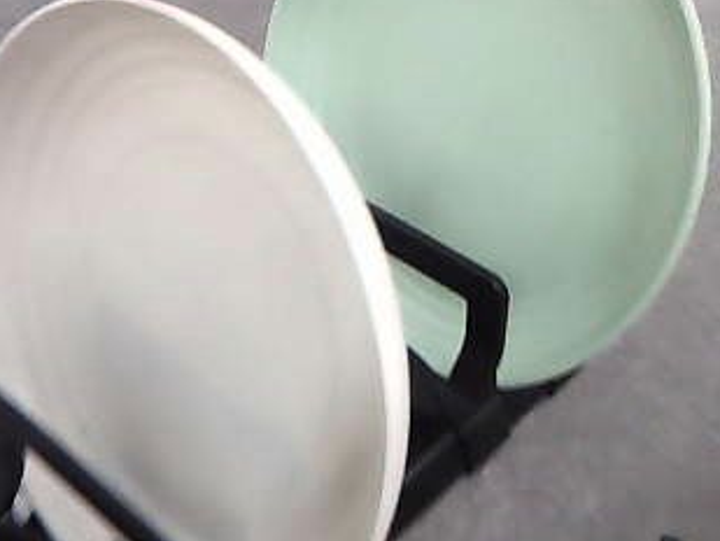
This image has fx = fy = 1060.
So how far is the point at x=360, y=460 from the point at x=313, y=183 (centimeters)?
7.8 cm.

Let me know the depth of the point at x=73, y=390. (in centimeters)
38.7 cm.

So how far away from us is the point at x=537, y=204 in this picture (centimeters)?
40.9 cm.

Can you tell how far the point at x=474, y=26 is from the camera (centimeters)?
42.0 cm.

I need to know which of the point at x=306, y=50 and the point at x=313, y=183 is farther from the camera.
The point at x=306, y=50.

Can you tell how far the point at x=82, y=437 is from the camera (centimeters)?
38.5 cm.

